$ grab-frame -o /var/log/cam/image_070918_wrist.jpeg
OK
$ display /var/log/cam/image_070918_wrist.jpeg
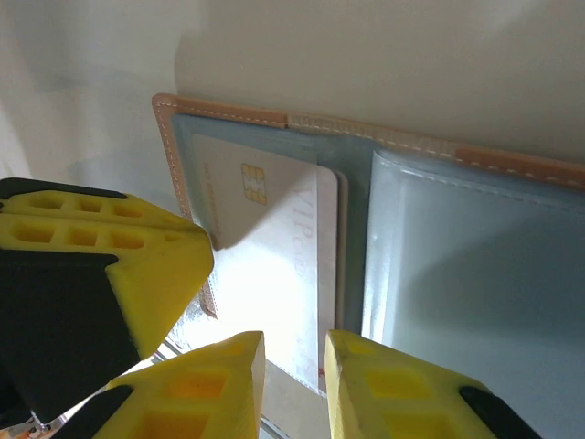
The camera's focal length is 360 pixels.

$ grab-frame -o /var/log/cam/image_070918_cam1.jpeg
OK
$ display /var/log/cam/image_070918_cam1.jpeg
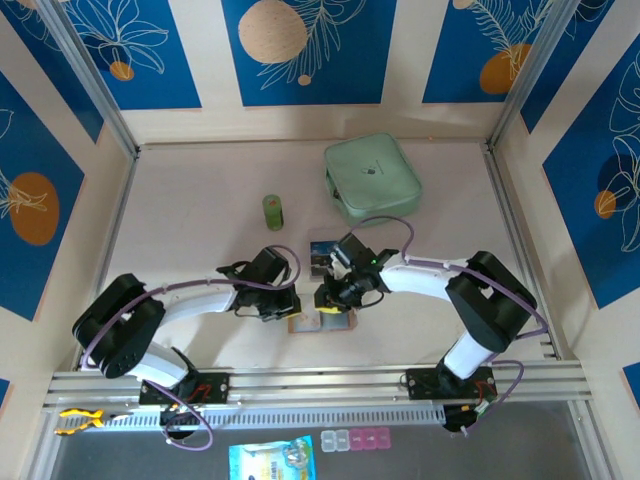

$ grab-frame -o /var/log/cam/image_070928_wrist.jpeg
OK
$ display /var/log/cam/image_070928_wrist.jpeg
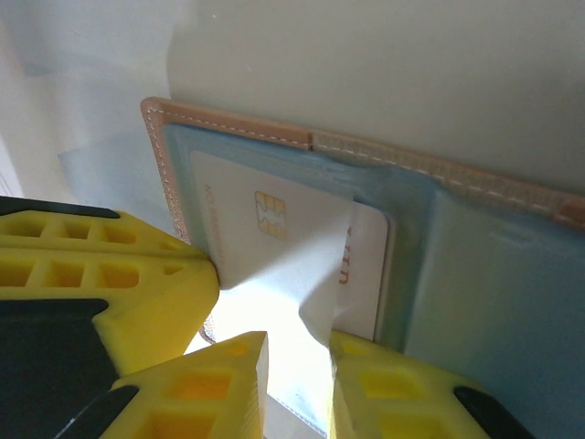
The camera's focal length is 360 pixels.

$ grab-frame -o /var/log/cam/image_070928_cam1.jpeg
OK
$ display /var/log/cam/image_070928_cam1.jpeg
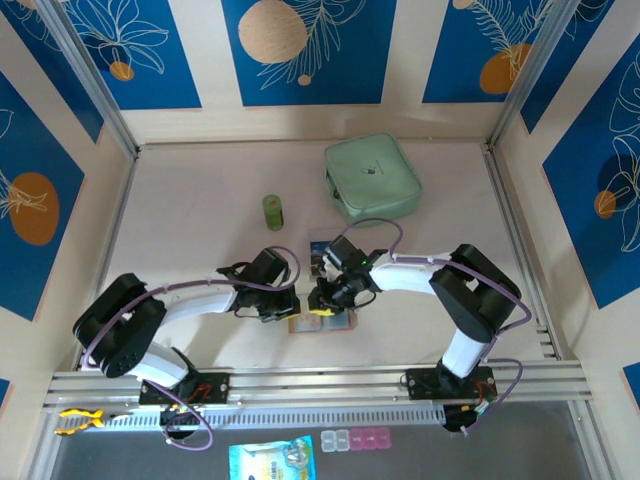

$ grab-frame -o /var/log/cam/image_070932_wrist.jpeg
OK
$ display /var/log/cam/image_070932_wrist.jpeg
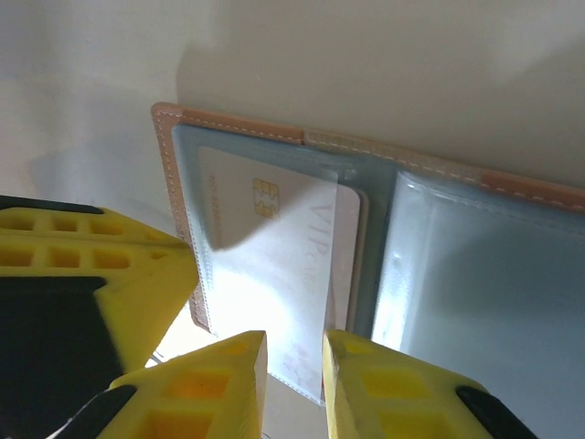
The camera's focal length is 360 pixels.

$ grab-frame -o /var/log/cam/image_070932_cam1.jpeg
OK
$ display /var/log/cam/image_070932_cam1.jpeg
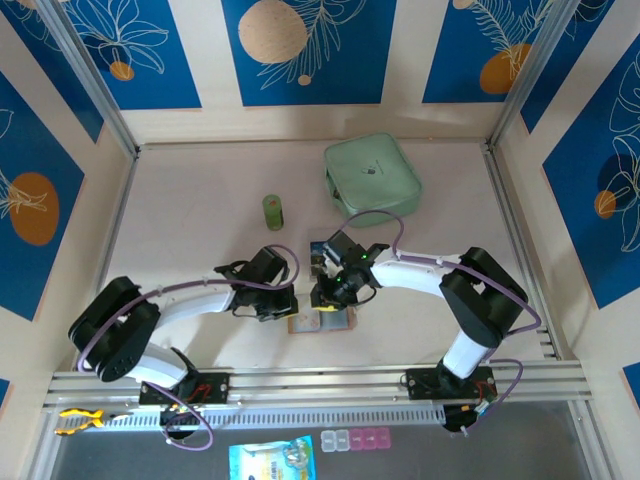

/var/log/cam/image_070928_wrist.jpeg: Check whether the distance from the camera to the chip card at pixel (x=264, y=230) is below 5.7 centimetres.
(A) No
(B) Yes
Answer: (A)
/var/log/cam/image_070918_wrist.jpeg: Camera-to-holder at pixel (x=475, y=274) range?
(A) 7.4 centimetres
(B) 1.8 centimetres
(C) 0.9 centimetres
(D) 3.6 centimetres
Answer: (A)
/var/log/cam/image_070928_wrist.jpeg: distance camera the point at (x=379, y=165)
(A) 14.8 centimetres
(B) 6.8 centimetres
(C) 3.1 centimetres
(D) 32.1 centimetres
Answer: (B)
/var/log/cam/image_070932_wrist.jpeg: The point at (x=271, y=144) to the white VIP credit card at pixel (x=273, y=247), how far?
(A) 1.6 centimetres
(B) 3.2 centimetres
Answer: (B)
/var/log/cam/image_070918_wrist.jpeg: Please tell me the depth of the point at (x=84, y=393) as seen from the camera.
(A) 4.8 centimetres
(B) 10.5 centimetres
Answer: (B)
